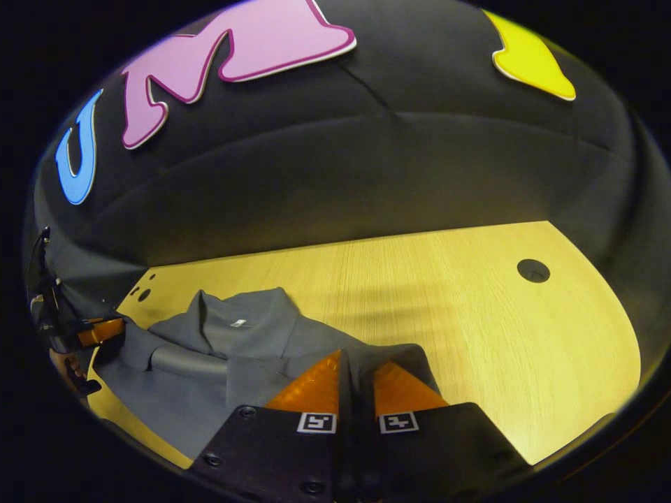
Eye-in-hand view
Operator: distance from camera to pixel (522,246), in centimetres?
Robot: 26.7
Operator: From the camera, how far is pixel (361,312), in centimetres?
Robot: 26.1
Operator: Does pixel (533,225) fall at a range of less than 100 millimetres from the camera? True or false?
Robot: false
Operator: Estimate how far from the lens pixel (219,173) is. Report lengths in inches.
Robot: 10.4
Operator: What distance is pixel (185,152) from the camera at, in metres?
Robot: 0.226
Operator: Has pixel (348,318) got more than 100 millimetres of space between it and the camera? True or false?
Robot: true
